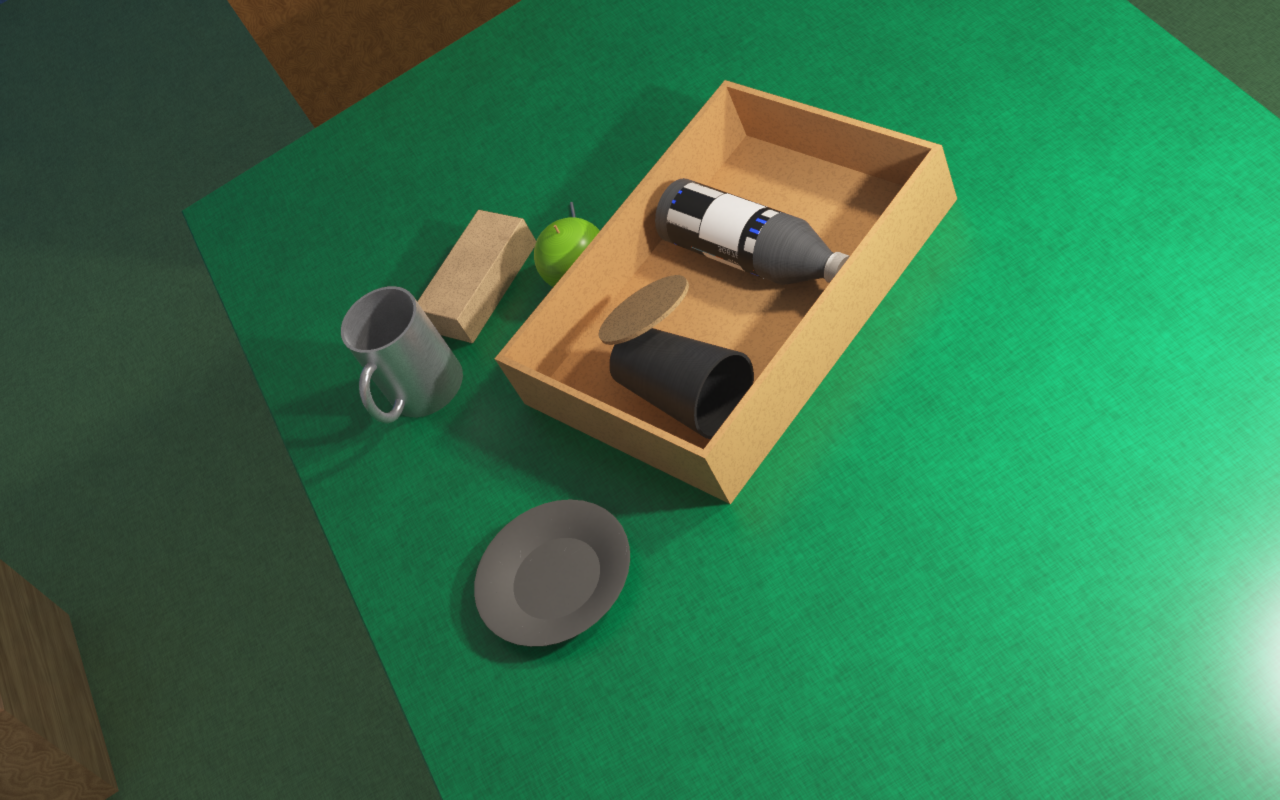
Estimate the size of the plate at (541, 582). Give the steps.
Real size ~ 14.6 cm
Endpoints: (493, 631), (610, 514)
Size in pixels = sqrt((610 - 493)**2 + (631 - 514)**2) = 165 px
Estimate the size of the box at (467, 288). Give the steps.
Real size ~ 14.4 cm
Endpoints: (439, 331), (514, 217)
Size in pixels = sqrt((514 - 439)**2 + (331 - 217)**2) = 136 px
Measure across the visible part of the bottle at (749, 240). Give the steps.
Real size ~ 6.3 cm
Endpoints: (739, 268), (762, 205)
Size in pixels = sqrt((762 - 739)**2 + (268 - 205)**2) = 67 px
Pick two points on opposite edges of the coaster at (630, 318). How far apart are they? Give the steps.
Real size ~ 9.6 cm
Endpoints: (601, 340), (685, 279)
Size in pixels = sqrt((685 - 601)**2 + (340 - 279)**2) = 104 px
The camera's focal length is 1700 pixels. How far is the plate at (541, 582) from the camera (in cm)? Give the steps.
Depth = focal length * real size / size in pixels = 1700 * 14.6 / 165 = 150.4 cm
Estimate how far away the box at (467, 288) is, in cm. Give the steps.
Depth = focal length * real size / size in pixels = 1700 * 14.4 / 136 = 180.0 cm
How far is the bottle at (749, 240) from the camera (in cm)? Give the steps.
Depth = focal length * real size / size in pixels = 1700 * 6.3 / 67 = 159.9 cm
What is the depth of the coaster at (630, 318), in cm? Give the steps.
Depth = focal length * real size / size in pixels = 1700 * 9.6 / 104 = 156.9 cm
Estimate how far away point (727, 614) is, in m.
1.45
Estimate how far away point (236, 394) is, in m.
3.13
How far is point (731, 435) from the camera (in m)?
1.47
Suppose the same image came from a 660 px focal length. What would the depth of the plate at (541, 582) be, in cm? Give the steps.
Depth = focal length * real size / size in pixels = 660 * 14.6 / 165 = 58.4 cm
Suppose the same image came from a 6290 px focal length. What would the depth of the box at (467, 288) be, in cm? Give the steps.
Depth = focal length * real size / size in pixels = 6290 * 14.4 / 136 = 666.0 cm
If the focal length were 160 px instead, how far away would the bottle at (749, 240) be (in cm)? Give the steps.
Depth = focal length * real size / size in pixels = 160 * 6.3 / 67 = 15.0 cm
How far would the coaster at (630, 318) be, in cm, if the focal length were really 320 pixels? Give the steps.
Depth = focal length * real size / size in pixels = 320 * 9.6 / 104 = 29.5 cm
